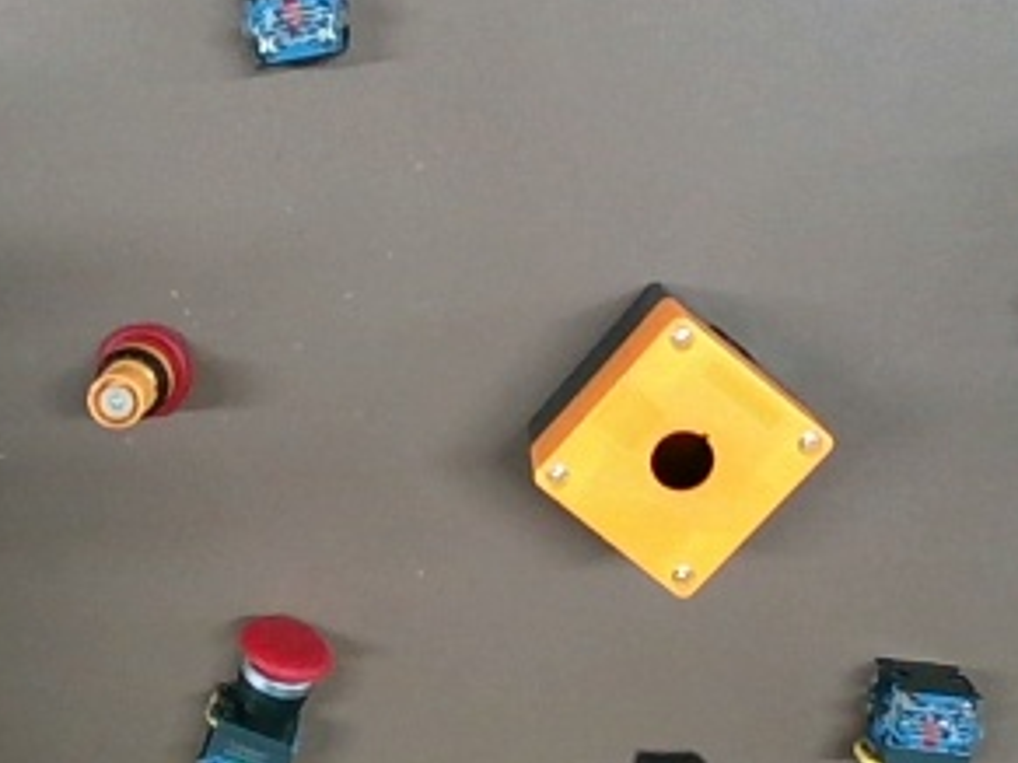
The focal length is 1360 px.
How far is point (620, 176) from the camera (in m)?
0.507
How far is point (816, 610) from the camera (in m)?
0.540
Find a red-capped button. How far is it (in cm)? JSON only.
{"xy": [285, 649], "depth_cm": 54.5}
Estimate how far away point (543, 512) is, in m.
0.541
